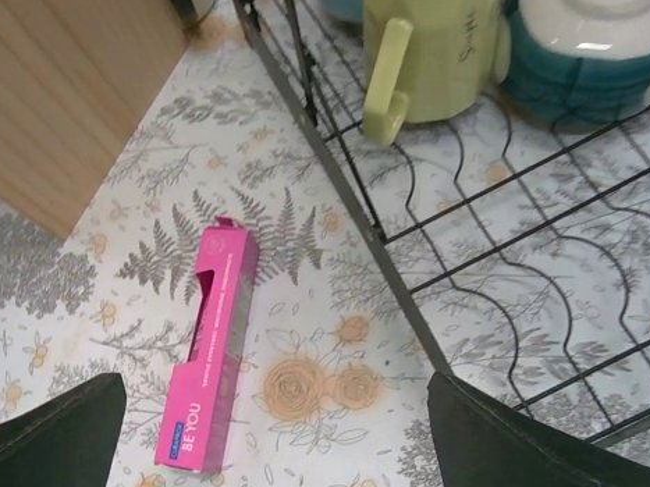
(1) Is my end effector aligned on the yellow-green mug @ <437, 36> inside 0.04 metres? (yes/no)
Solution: no
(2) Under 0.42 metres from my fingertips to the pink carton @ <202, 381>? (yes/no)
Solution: yes
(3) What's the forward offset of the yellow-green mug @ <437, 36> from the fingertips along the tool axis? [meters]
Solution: 0.230
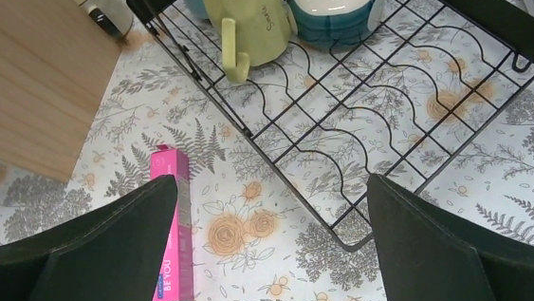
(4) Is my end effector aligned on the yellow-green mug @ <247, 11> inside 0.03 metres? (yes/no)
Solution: no
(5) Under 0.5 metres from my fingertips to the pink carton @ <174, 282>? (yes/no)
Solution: yes
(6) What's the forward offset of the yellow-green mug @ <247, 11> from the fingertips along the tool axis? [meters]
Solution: 0.248
